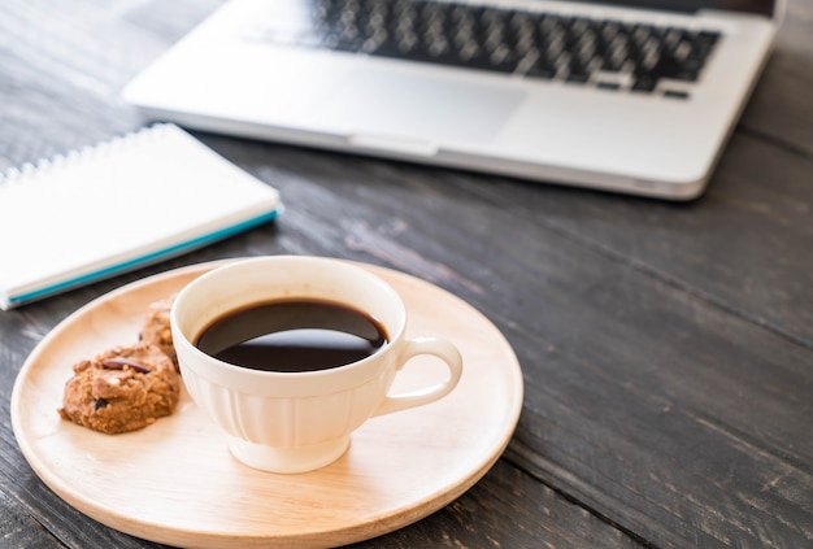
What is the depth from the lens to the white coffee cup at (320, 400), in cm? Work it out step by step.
Edge pixels: (177, 360), (461, 360)
Actual size across the line of sight: about 11.4 cm
Size in pixels = 461 - 177 = 284 px
Focal length: about 1700 px
Depth = focal length * actual size / size in pixels = 1700 * 11.4 / 284 = 68.2 cm
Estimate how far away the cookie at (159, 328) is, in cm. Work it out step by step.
Edge pixels: (171, 296), (176, 370)
Actual size across the line of sight: about 3.3 cm
Size in pixels = sqrt((176 - 171)^2 + (370 - 296)^2) = 74 px
Depth = focal length * actual size / size in pixels = 1700 * 3.3 / 74 = 75.8 cm
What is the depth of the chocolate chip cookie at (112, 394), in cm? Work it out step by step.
Edge pixels: (63, 390), (180, 390)
Actual size across the line of sight: about 4.9 cm
Size in pixels = 180 - 63 = 117 px
Depth = focal length * actual size / size in pixels = 1700 * 4.9 / 117 = 71.2 cm
